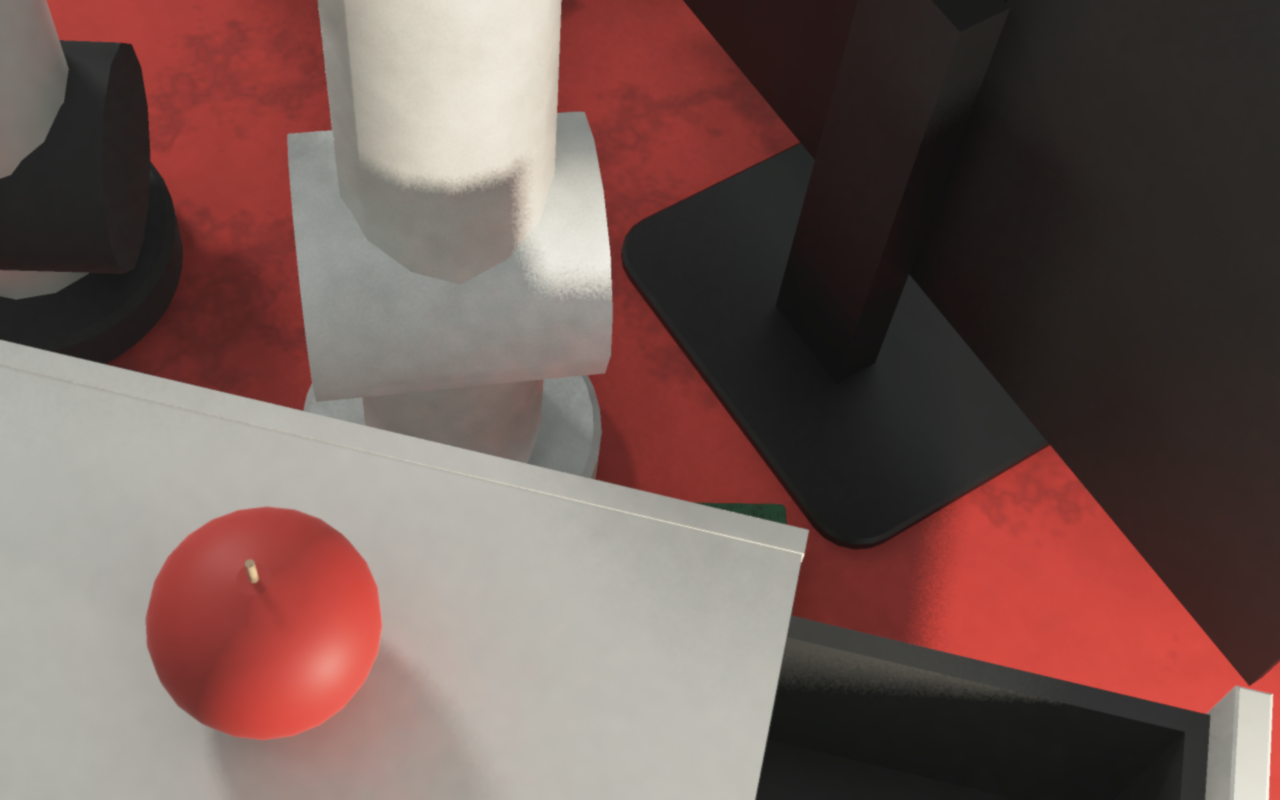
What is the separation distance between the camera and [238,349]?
35.84 inches

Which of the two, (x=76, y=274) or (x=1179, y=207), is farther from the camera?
(x=76, y=274)

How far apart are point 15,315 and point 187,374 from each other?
3.42 inches

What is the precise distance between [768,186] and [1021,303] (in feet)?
0.751

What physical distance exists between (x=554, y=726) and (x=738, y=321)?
16.80 inches

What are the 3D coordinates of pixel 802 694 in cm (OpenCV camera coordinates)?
(5.7, 10.4, 63.1)

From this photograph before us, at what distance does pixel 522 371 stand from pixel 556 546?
0.172 metres

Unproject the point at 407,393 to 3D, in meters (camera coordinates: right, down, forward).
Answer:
(-0.099, -0.003, 0.760)

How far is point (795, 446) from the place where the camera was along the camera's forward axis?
0.897 meters

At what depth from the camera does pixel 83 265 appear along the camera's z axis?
0.833 m

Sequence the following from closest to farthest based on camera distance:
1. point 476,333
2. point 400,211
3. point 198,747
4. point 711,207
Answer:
point 198,747 < point 400,211 < point 476,333 < point 711,207

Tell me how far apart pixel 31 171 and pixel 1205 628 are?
55.2 centimetres

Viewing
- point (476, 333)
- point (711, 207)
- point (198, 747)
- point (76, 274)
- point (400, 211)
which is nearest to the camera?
point (198, 747)

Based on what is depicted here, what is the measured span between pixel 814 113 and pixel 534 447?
0.210 m

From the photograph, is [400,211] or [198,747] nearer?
[198,747]

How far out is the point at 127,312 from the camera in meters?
0.879

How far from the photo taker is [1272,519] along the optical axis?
697 millimetres

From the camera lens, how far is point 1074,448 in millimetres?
799

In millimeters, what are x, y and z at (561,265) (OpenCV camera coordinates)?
(-30, -52, 690)

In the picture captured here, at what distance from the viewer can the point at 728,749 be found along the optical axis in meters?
0.536

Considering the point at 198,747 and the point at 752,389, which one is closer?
the point at 198,747

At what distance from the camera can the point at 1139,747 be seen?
0.606 metres

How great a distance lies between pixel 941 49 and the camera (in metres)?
0.699
